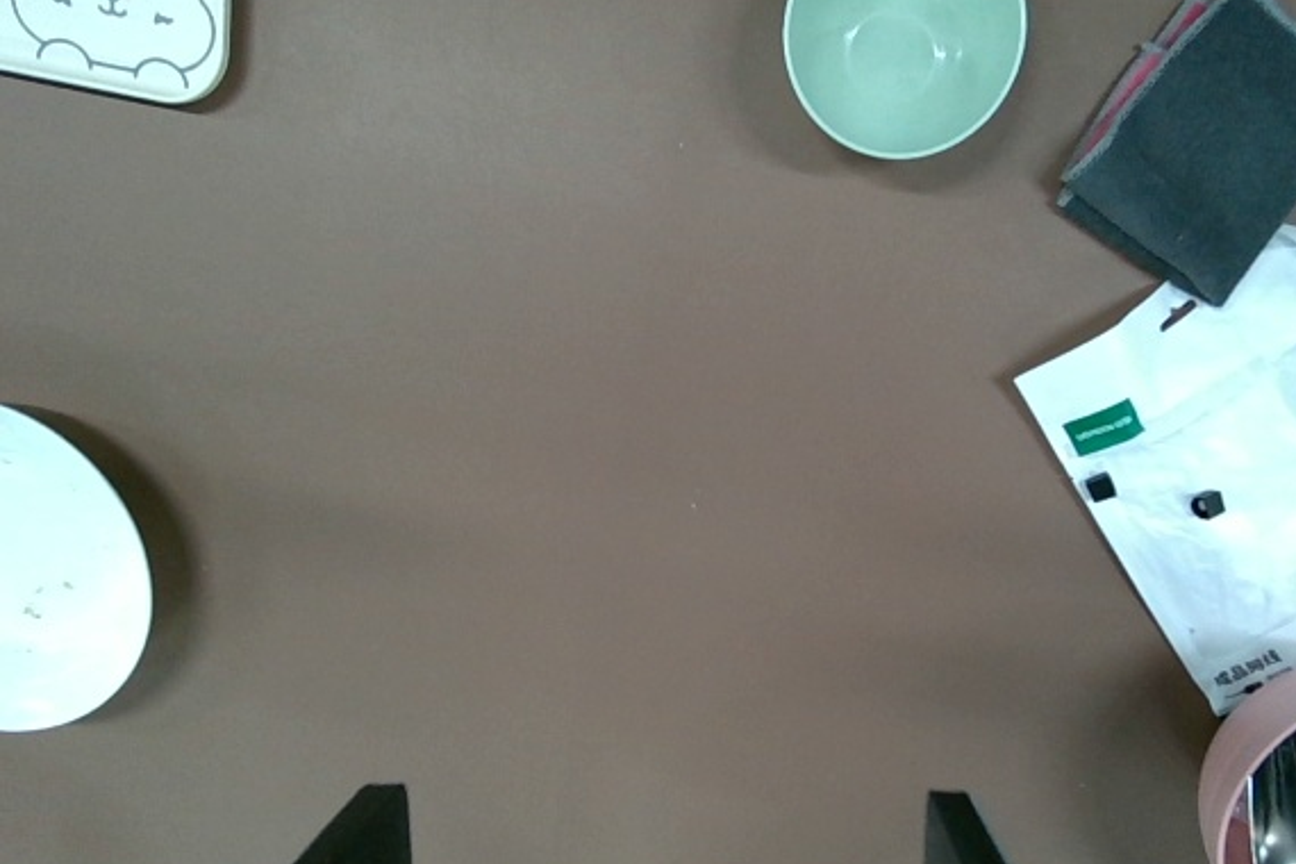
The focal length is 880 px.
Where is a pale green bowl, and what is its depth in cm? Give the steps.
Position in the image: (901, 32)
Edges: (785, 51), (1022, 51)
Size in pixels = 1022 − 785 = 237 px
Real size ≈ 12.0 cm
Distance = focal length × real size / size in pixels = 880 × 12.0 / 237 = 44.6 cm
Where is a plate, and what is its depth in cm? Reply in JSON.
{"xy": [73, 558], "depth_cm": 57.4}
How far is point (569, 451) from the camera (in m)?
0.55
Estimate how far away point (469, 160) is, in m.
0.51
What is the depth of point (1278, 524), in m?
0.54
